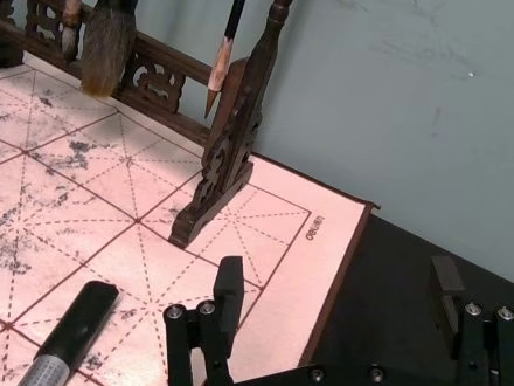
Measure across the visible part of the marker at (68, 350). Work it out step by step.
Physical size ≈ 2.0 cm
Endpoints: (47, 336), (82, 360)
Apparent size = √((82 - 47)² + (360 - 336)²) = 42 px
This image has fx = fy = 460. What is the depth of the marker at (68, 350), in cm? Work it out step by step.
Depth = focal length × physical size / apparent size = 460 × 2.0 / 42 = 21.9 cm
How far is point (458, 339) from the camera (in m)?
0.140
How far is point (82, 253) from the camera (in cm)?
27.8
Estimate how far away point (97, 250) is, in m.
0.284
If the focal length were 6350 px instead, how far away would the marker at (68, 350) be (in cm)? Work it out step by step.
Depth = focal length × physical size / apparent size = 6350 × 2.0 / 42 = 302.4 cm
